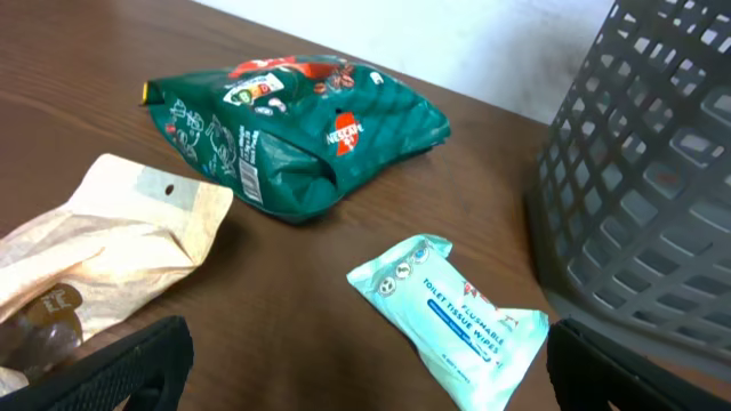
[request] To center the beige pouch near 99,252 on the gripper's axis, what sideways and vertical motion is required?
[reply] Left: 5.5 inches, down: 1.3 inches
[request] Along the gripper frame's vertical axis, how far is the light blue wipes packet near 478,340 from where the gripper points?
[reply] Down: 3.8 inches
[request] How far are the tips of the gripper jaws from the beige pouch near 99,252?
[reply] About 6.7 inches
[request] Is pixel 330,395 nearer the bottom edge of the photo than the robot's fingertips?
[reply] Yes
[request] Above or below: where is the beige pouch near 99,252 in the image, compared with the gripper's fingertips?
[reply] Above
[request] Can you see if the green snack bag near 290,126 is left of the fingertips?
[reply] Yes
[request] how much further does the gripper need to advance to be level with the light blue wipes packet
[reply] About 3.6 inches
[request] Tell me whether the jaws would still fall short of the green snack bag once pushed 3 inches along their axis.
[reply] Yes
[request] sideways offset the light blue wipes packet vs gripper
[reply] Right: 2.6 inches
